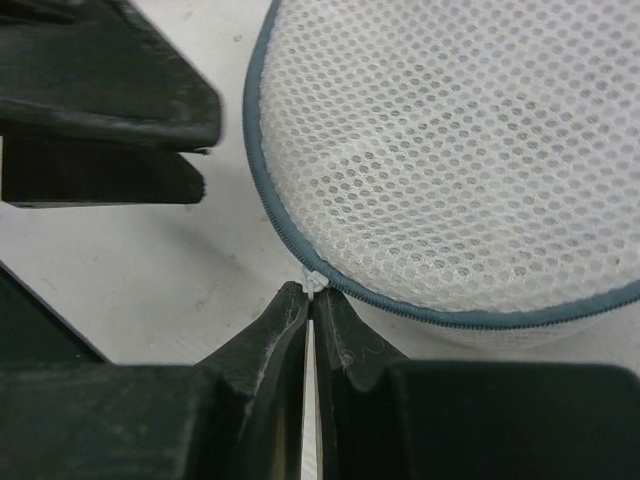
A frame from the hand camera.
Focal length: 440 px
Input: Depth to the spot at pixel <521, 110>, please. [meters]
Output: 0.134 metres
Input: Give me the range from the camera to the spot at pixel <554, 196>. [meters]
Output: 0.125 metres
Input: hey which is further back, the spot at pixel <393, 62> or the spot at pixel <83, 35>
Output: the spot at pixel <393, 62>
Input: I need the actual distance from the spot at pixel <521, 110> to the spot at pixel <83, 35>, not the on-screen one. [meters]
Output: 0.120 metres
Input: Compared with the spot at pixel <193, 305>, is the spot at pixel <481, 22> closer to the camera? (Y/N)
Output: Y
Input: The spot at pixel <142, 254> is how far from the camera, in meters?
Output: 0.288 metres
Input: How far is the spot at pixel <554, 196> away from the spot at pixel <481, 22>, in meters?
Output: 0.064 metres
